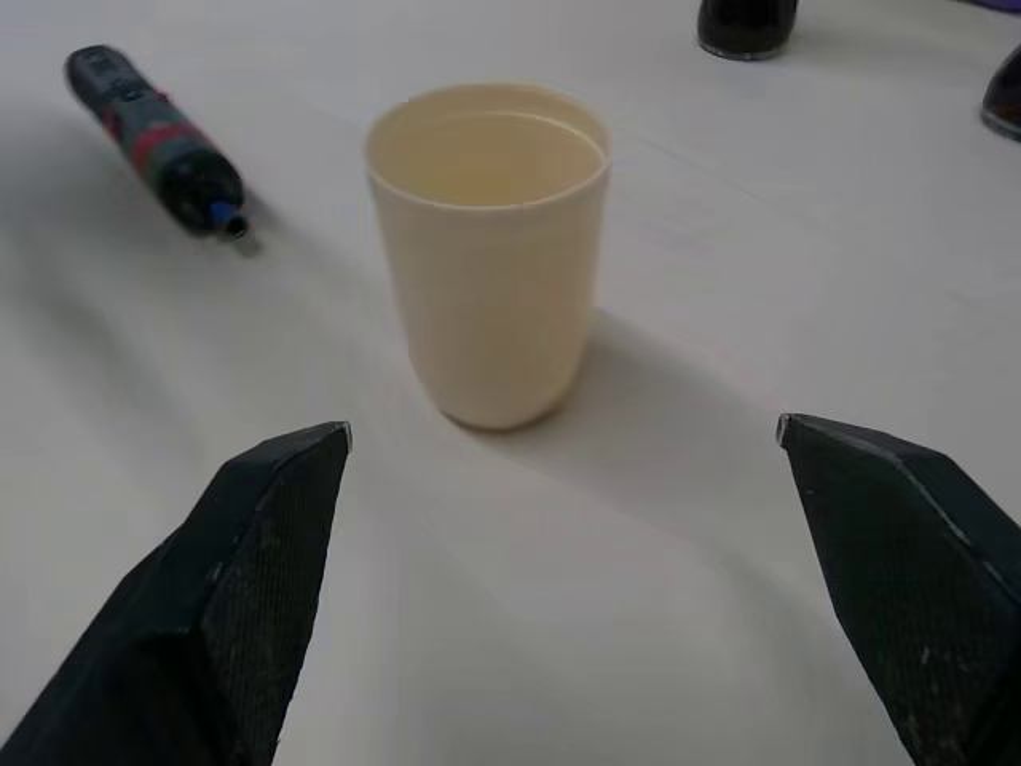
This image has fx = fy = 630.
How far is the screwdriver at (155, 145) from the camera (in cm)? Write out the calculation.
Actual span ≈ 3.2 cm
Endpoints: (132, 165), (187, 118)
Span in the image = √((187 - 132)² + (165 - 118)²) = 72 px
Depth = focal length × actual span / span in the image = 630 × 3.2 / 72 = 28.0 cm
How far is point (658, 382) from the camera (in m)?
0.212
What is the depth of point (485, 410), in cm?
19.1
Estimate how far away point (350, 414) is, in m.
0.204
